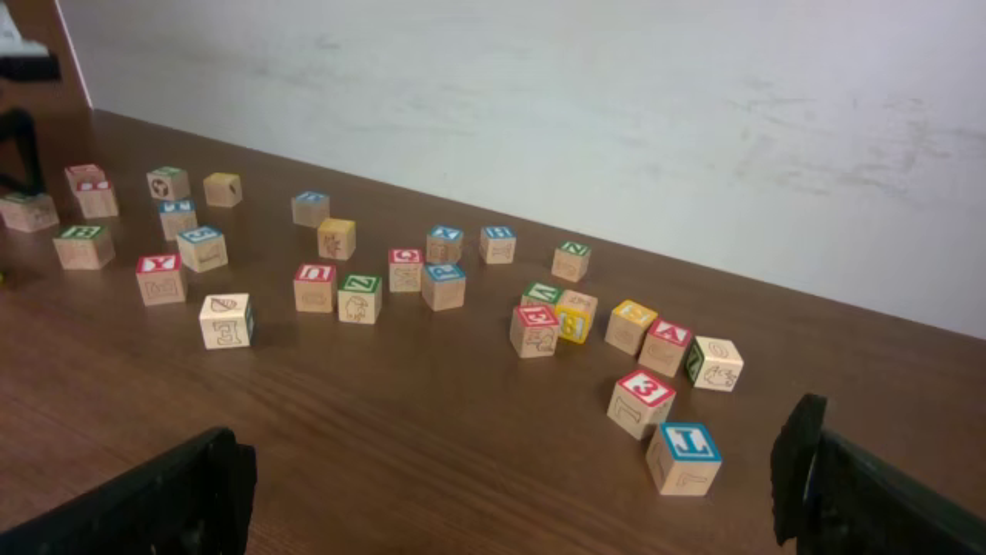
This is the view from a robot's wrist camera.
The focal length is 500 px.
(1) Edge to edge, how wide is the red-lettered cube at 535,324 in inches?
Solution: ~1.5 in.
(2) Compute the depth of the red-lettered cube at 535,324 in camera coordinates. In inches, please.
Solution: ~15.4 in.
